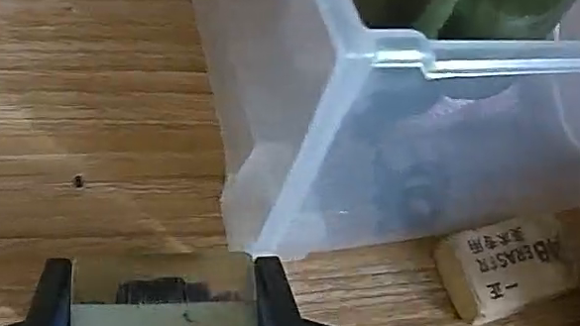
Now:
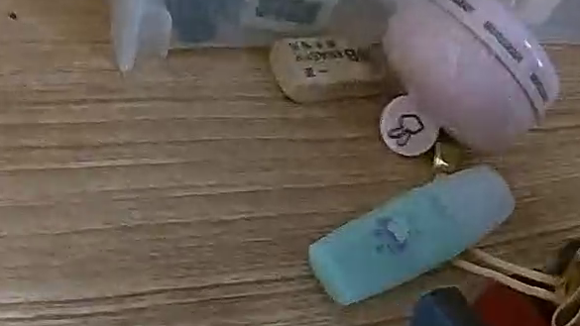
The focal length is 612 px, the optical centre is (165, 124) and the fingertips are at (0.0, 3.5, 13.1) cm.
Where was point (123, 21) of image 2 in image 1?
[248, 207]
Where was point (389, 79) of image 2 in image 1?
out of view
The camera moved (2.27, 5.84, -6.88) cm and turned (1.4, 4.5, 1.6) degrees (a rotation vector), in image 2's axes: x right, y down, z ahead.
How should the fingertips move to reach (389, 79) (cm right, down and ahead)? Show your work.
In image 1: out of view, so can't triangulate
Depth by eye ~ 21.2 cm
Right of the camera ~ 8.2 cm
Down from the camera ~ -1.6 cm
Offset = (right, down, depth) - fingertips = (8.2, -1.6, 21.2) - (0.0, 3.5, 13.1) = (8.2, -5.1, 8.1) cm
Between the fingers? no
